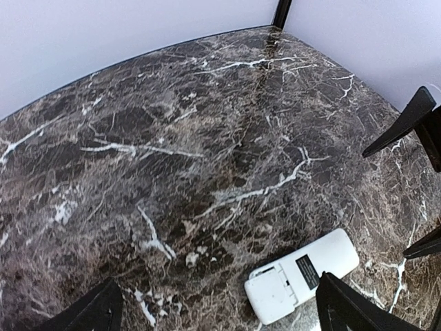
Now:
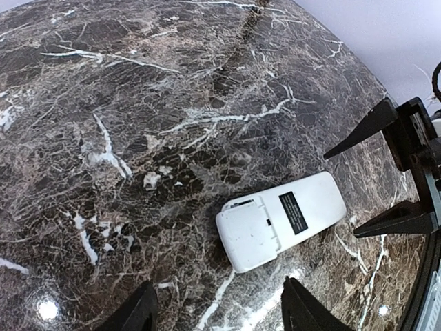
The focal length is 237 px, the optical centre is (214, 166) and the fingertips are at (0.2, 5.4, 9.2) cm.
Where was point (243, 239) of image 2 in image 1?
[266, 300]
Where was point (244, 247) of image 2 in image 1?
[268, 305]
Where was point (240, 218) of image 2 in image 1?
[263, 284]
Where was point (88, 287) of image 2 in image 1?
out of view
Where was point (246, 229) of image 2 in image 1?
[268, 292]
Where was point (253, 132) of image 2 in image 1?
[272, 203]
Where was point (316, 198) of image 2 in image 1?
[330, 255]
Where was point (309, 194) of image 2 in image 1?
[323, 253]
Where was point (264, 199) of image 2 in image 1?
[283, 265]
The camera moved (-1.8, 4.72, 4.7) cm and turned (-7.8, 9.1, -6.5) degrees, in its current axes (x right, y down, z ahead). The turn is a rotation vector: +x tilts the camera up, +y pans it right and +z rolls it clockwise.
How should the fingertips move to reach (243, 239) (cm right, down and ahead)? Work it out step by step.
Same point in image 1: (266, 300)
Lens distortion: too large to triangulate
Depth ~ 16.9 cm
Right of the camera ~ 2.1 cm
Down from the camera ~ 5.4 cm
From the fingertips = (right, down, depth) - fingertips = (2.1, 5.4, 16.9) - (0.2, 5.4, 9.2) = (1.9, 0.0, 7.7) cm
Between the fingers? no
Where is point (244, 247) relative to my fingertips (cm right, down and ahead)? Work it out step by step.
Same point in image 1: (268, 305)
Lens distortion: too large to triangulate
Depth ~ 16.7 cm
Right of the camera ~ 2.2 cm
Down from the camera ~ 5.9 cm
From the fingertips = (right, down, depth) - fingertips = (2.2, 5.9, 16.7) - (0.2, 5.4, 9.2) = (2.0, 0.5, 7.5) cm
Between the fingers? no
